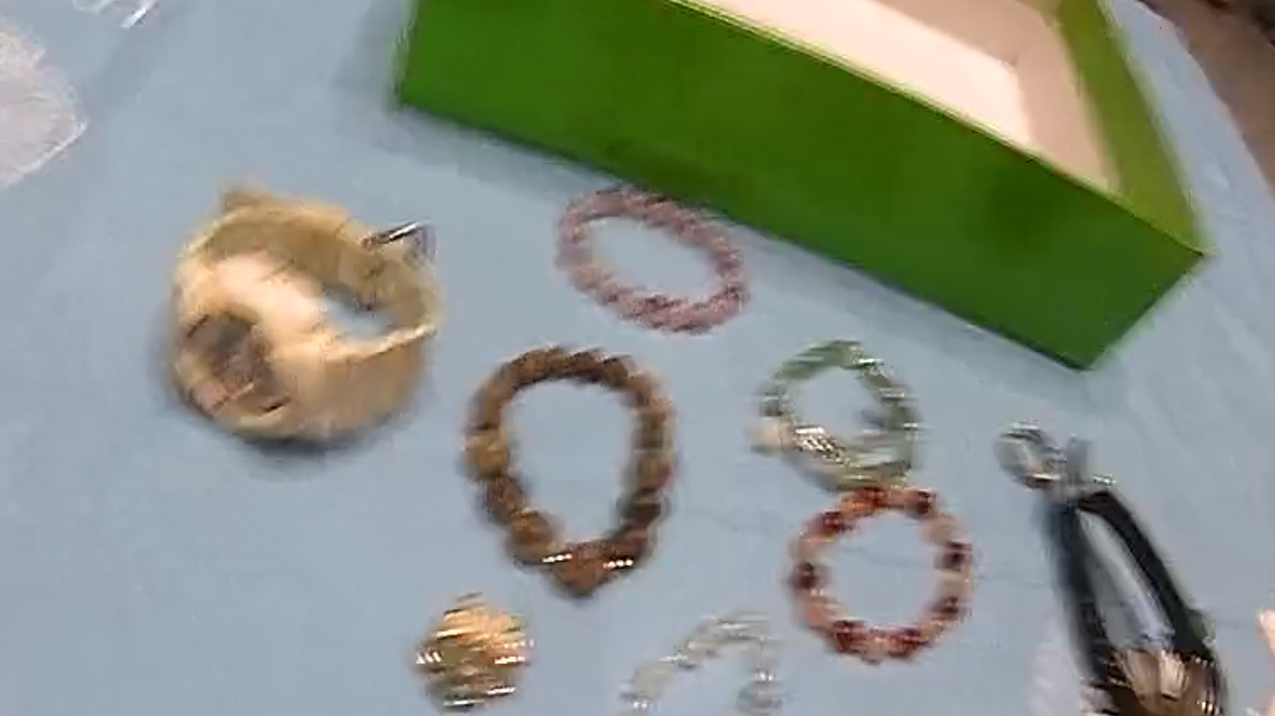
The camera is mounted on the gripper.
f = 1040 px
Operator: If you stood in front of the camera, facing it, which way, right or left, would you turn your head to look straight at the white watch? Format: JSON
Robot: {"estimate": "right"}
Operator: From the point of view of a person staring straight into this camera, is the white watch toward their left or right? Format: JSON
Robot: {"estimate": "right"}
